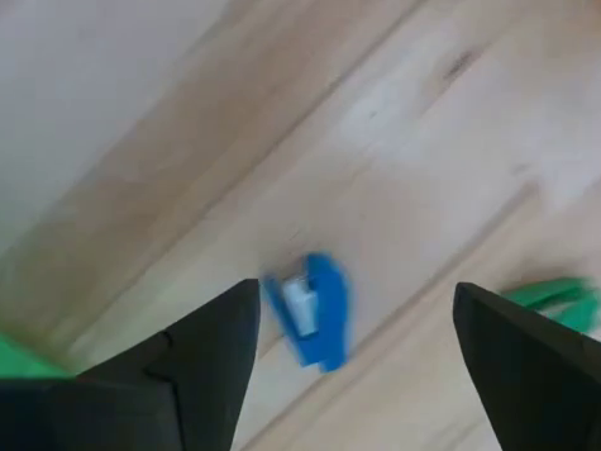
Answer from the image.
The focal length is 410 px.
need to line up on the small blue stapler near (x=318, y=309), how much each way Move 11mm left and 17mm down.
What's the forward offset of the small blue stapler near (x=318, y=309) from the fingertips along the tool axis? Close to 22mm.
